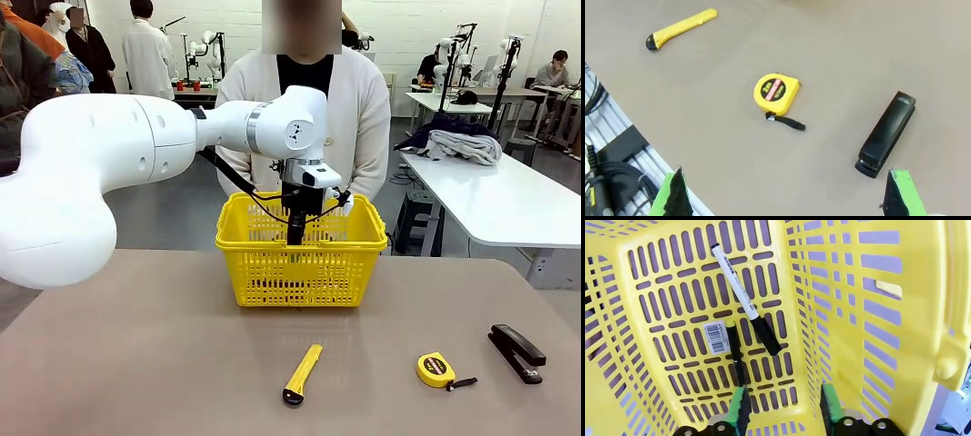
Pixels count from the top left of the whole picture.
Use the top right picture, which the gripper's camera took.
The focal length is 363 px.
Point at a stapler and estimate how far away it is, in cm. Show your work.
Location: (885, 132)
Edges: (862, 173), (907, 95)
Span in the image = sqrt((907 - 862)**2 + (173 - 95)**2) = 90 px
Actual span ~ 12.1 cm
Depth = focal length * actual span / span in the image = 363 * 12.1 / 90 = 48.8 cm
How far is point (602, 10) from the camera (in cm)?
74.3
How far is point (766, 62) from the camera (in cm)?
58.3
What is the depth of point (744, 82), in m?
0.573
